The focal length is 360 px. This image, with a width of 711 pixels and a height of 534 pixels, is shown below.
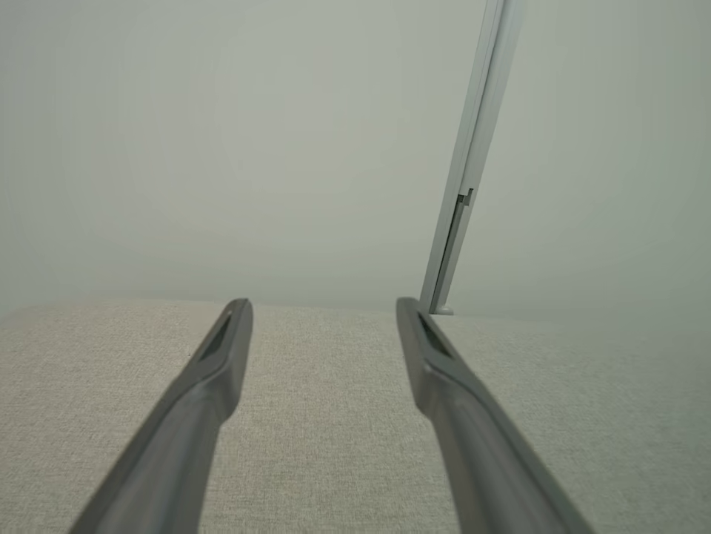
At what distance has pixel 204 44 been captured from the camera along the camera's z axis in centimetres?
54.6

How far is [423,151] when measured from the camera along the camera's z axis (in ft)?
2.213

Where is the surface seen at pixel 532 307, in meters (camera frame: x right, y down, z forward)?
(0.406, 0.093, 0.864)

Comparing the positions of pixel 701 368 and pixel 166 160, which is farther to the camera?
pixel 166 160

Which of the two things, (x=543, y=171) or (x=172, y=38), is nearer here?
(x=172, y=38)

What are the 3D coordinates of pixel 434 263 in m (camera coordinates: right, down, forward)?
(0.164, -0.006, 0.777)

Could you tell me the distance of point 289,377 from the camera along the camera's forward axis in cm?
32.4

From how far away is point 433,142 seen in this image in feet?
2.201

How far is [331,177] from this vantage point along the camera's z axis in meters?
0.666

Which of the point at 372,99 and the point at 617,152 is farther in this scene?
the point at 617,152

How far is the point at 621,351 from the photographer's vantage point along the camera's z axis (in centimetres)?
47.0

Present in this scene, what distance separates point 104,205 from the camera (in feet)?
2.024

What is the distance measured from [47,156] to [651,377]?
3.022 ft

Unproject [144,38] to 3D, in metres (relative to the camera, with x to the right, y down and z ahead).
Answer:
(-0.329, -0.357, 0.527)

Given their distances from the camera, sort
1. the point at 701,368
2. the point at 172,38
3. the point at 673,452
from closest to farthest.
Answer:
the point at 673,452 → the point at 701,368 → the point at 172,38

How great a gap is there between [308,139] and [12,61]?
0.482m

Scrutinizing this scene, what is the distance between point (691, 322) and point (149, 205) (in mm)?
1283

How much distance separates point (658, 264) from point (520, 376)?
0.720 metres

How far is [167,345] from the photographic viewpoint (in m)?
0.347

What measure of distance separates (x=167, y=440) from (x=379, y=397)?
0.888 feet

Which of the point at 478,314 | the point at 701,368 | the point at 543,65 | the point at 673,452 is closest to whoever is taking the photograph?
the point at 673,452

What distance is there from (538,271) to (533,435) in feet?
1.967

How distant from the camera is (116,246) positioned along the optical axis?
65.1 centimetres
